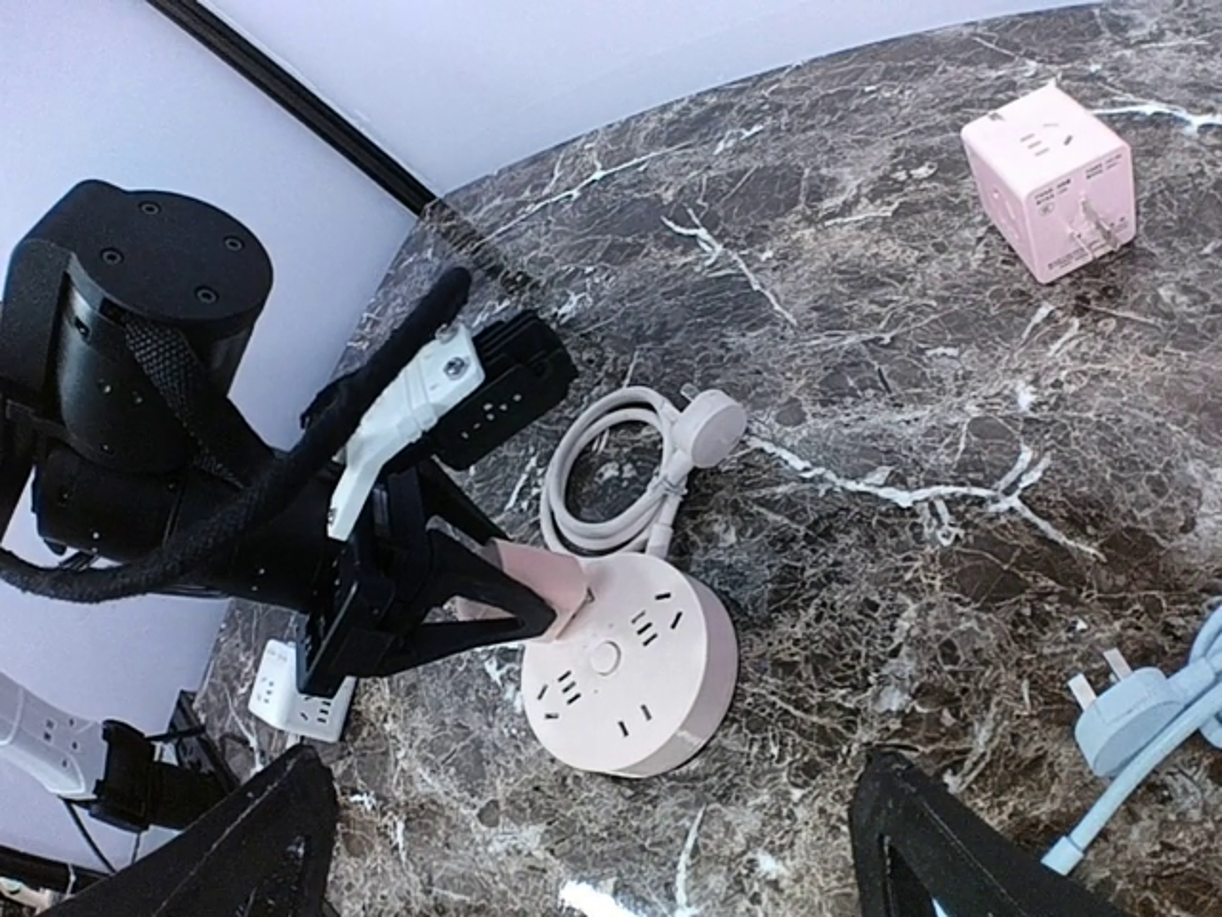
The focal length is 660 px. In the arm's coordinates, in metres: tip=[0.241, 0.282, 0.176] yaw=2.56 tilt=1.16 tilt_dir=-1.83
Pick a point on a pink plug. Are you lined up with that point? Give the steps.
Pink plug: at (1051, 167)
Spot straight below the gripper: (868, 809)
Gap right in the picture ≈ 0.155 m
Gap up in the picture ≈ 0.203 m
Picture right, in the arm's axes = (cos(yaw), sin(yaw)) = (cos(2.56), sin(2.56)) = (-0.836, 0.549)
Picture up, in the arm's axes = (-sin(yaw), cos(yaw)) = (-0.549, -0.836)
Move = gap right · picture right + gap up · picture up = 0.155 · (-0.836, 0.549) + 0.203 · (-0.549, -0.836) = (-0.241, -0.085) m
New position = tip + move = (0.241, 0.282) + (-0.241, -0.085) = (0.000, 0.197) m
Distance to move = √((-0.241)² + (-0.085)²) = 0.256 m
Lined up (within 0.02 m)? 0.256 ≥ 0.02, so no
